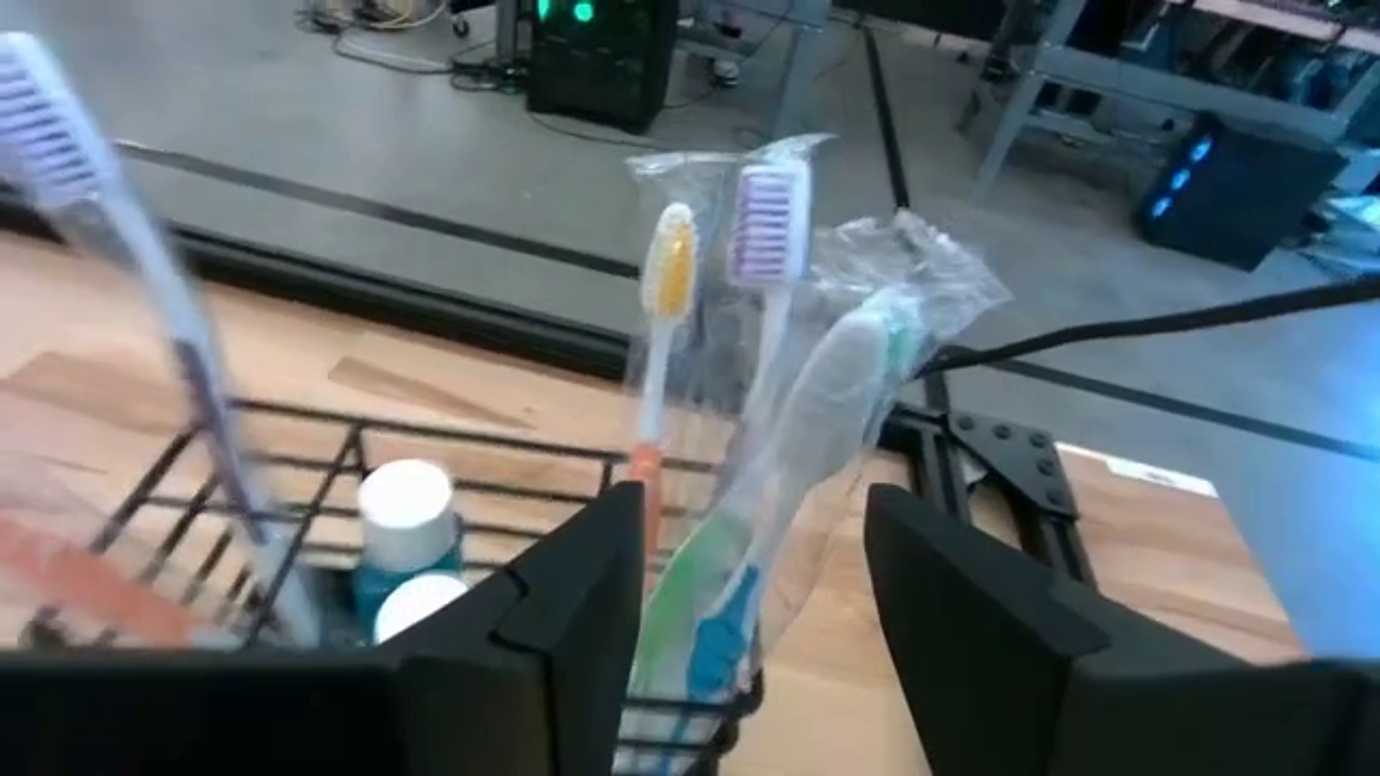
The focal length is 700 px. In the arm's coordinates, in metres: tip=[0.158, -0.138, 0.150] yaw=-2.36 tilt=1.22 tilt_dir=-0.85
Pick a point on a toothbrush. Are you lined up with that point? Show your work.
Toothbrush: pixel (54, 149)
Where the gripper would land, going straight down: (677, 723)
Error right in the picture ~ -0.141 m
Error up in the picture ~ 0.067 m
Picture right, in the arm's axes = (cos(yaw), sin(yaw)) = (cos(-2.36), sin(-2.36)) = (-0.710, -0.704)
Picture up, in the arm's axes = (-sin(yaw), cos(yaw)) = (0.704, -0.710)
Move = error right * picture right + error up * picture up = -0.141 * (-0.710, -0.704) + 0.067 * (0.704, -0.710) = (0.147, 0.052) m
New position = tip + move = (0.158, -0.138) + (0.147, 0.052) = (0.305, -0.086) m
Distance to move = sqrt(0.147**2 + 0.052**2) = 0.156 m
Lined up (within 0.02 m)? 0.156 >= 0.02, so no
